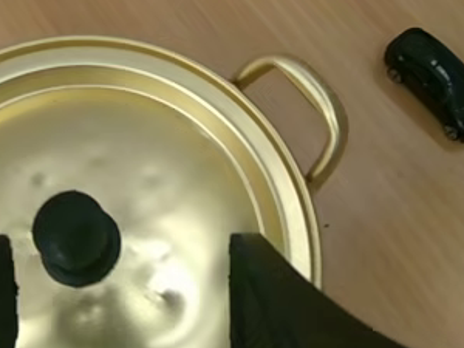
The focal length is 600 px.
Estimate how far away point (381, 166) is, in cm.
31.2
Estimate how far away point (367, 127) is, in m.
0.32
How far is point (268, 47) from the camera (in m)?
0.34
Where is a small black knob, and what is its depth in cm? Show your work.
Position in the image: (76, 238)
Opposite edges: (46, 268), (104, 210)
Apparent span = √((104 - 46)² + (268 - 210)²) = 82 px
True span ≈ 2.5 cm
Depth = focal length × true span / apparent span = 600 × 2.5 / 82 = 18.3 cm
